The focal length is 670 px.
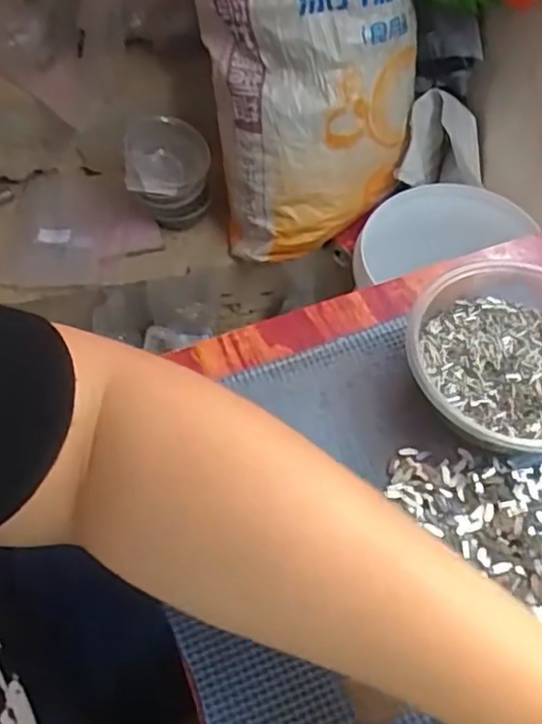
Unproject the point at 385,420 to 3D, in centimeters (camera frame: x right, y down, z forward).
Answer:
(6.5, 3.3, 38.3)

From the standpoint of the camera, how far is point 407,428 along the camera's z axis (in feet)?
1.24

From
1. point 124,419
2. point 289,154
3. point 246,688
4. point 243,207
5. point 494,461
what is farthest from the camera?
point 243,207

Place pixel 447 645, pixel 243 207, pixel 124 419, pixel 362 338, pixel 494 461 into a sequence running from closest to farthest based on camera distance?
pixel 447 645, pixel 124 419, pixel 494 461, pixel 362 338, pixel 243 207

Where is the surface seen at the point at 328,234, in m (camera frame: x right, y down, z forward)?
(0.090, -0.201, 1.060)

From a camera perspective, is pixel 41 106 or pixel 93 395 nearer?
pixel 93 395

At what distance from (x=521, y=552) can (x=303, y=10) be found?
0.83 meters

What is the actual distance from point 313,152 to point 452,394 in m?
0.68

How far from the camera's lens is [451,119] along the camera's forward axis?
1045 millimetres

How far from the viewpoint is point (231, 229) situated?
112.5 cm

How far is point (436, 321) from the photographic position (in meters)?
0.39

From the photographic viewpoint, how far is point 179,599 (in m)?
0.28

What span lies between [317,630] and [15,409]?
5.52 inches

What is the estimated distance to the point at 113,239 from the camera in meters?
1.14

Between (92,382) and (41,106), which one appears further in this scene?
(41,106)

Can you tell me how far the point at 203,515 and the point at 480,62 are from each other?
1.07 m

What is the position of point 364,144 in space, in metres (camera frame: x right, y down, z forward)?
(0.135, -0.316, 0.975)

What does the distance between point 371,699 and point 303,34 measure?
86.4cm

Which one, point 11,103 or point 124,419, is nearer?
point 124,419

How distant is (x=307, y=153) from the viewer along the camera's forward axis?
3.163 ft

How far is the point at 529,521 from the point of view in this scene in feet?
1.10

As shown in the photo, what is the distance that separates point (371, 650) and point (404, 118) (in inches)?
33.90

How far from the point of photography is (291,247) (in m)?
1.07
